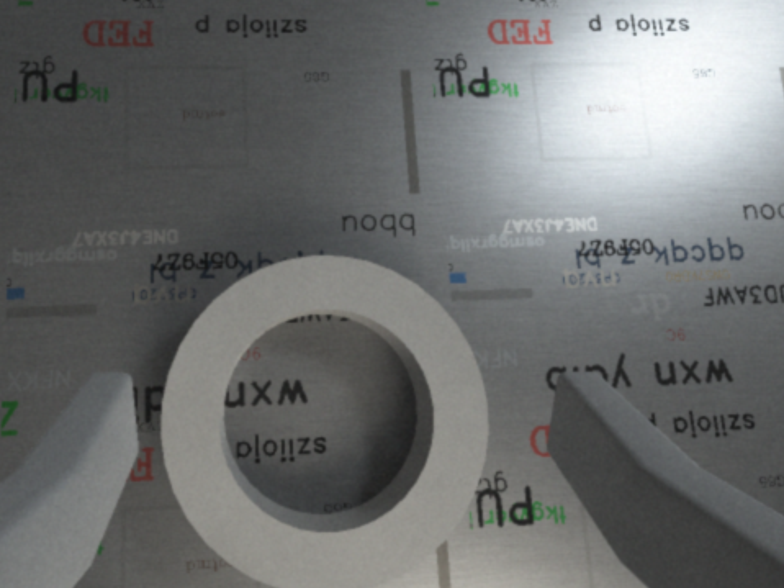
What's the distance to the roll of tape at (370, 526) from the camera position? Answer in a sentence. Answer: The roll of tape has a depth from the camera of 200 mm.
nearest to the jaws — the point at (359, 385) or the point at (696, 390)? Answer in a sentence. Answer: When the point at (359, 385) and the point at (696, 390) are compared by distance to the fingertips, the closer is the point at (359, 385).
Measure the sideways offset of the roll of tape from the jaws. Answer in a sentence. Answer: Seen from the wrist camera, the roll of tape is offset from the fingertips by 15 mm to the right.
